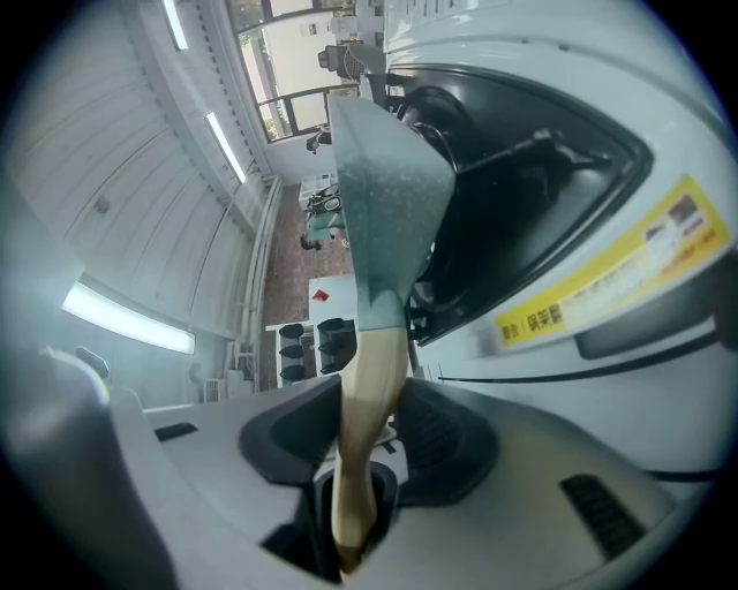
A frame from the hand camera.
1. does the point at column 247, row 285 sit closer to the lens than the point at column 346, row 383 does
no
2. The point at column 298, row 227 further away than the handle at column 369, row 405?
yes
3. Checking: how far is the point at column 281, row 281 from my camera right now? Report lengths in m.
2.60 metres
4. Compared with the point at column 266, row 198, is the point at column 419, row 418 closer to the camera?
yes
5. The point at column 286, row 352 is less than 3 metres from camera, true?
yes
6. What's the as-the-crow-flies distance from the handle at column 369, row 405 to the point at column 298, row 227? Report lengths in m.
3.45 metres
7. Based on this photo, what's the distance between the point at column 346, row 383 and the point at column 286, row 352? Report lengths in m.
1.78 metres
